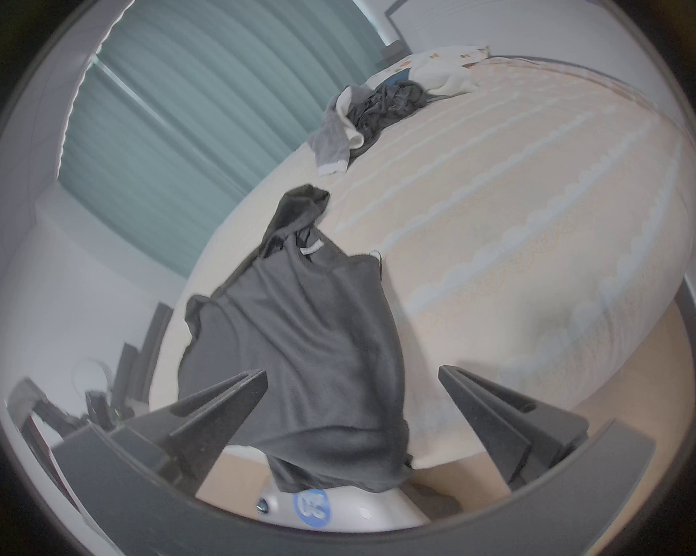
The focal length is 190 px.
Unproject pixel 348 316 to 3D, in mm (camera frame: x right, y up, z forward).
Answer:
(1, -32, 155)

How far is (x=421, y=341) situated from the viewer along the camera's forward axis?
4.84 inches

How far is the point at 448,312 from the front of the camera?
12.2 cm

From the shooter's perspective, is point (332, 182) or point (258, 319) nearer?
point (258, 319)

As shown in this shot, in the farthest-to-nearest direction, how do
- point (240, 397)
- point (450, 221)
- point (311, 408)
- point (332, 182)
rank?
point (332, 182) → point (450, 221) → point (311, 408) → point (240, 397)

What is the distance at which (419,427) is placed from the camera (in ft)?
0.318

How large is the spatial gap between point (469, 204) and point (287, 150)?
5.483 feet

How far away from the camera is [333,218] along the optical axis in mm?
278

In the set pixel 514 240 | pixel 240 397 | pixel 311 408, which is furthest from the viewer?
pixel 311 408

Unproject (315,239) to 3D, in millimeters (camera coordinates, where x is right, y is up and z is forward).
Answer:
(-46, 57, 273)

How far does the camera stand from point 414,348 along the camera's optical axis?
12.3 centimetres

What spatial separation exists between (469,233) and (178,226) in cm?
251.4

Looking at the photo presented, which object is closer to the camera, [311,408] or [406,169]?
[311,408]

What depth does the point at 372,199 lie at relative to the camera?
9.67 inches

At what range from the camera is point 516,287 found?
98 millimetres

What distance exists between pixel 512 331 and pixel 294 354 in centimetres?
18.1

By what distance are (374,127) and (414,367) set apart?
0.496 m

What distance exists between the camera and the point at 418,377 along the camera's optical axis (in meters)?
0.112

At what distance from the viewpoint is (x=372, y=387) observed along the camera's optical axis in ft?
0.391

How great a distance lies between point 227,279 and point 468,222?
1.629ft

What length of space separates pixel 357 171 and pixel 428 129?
6.16 inches

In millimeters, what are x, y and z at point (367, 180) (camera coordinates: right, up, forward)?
(33, 158, 282)

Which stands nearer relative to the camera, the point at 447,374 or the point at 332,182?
the point at 447,374
